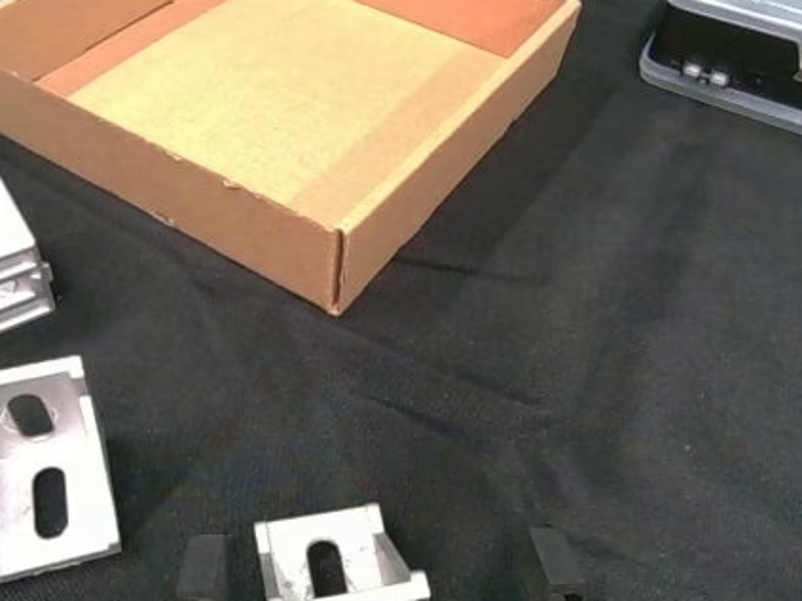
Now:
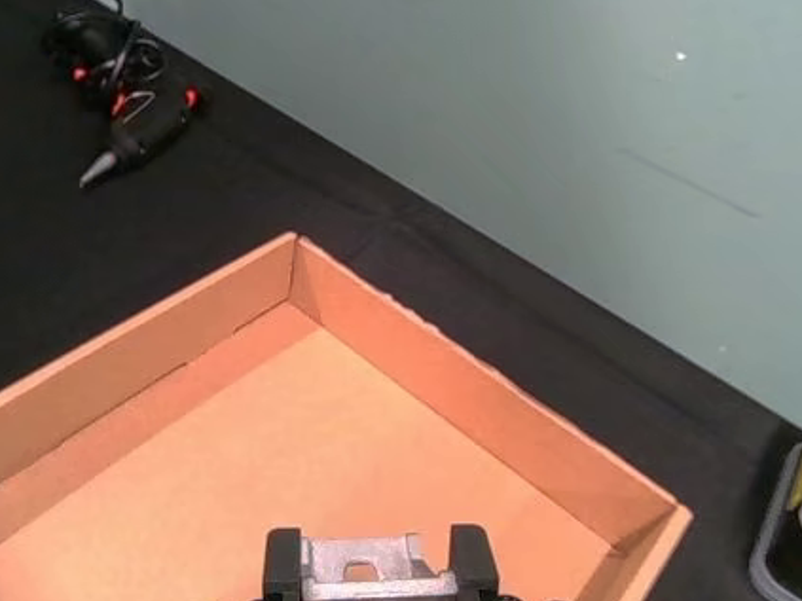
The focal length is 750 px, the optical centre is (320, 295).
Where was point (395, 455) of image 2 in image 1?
[353, 34]
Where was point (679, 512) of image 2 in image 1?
[568, 3]
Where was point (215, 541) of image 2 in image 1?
[221, 87]
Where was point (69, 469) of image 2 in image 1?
[97, 62]
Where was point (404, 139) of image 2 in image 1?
out of view
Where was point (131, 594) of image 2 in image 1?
[165, 116]
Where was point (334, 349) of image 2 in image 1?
out of view
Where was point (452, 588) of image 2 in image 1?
on the gripper
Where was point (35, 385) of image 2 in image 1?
out of view
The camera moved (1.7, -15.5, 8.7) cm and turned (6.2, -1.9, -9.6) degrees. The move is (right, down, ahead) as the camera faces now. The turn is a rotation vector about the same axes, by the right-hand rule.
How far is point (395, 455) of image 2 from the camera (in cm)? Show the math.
In image 1: (353, 34)
Lens distortion: small
Corrected for the turn = (353, 34) rotated by (-6.2, 1.9, 9.6) degrees = (412, 132)
Disparity in y = 132 - 455 = -323 px
Pixels from centre = 132 - 295 = -163 px
Depth = (focal length * move down - pixels from centre * move ahead) / disparity = (750 * (-15.5) - (-163) * 8.7) / (-323) = (-11625 - (-1418.1)) / (-323) = -10206.9 / (-323) = 31.6 cm
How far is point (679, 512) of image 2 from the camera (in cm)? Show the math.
In image 1: (568, 3)
Lens distortion: small
Corrected for the turn = (568, 3) rotated by (-6.2, 1.9, 9.6) degrees = (625, 136)
Disparity in y = 136 - 512 = -376 px
Pixels from centre = 136 - 295 = -159 px
Depth = (focal length * move down - pixels from centre * move ahead) / disparity = (750 * (-15.5) - (-159) * 8.7) / (-376) = (-11625 - (-1383.3)) / (-376) = -10241.7 / (-376) = 27.2 cm
